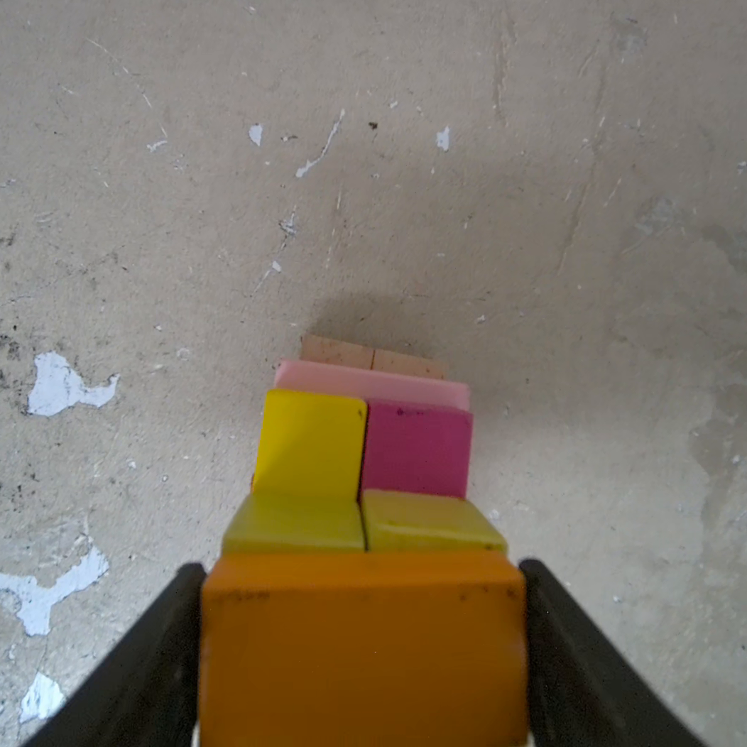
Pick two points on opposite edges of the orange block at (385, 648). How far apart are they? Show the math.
True span ≈ 5.6 cm
Opposite edges: (201, 648), (526, 648)
Span in the image = 526 − 201 = 325 px
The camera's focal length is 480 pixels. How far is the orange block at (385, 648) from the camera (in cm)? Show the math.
Depth = focal length × true span / span in the image = 480 × 5.6 / 325 = 8.3 cm
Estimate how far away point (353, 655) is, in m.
0.081
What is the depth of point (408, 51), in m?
0.188
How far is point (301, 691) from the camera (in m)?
0.080
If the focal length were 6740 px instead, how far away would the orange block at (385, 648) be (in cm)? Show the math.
Depth = focal length × true span / span in the image = 6740 × 5.6 / 325 = 116.1 cm
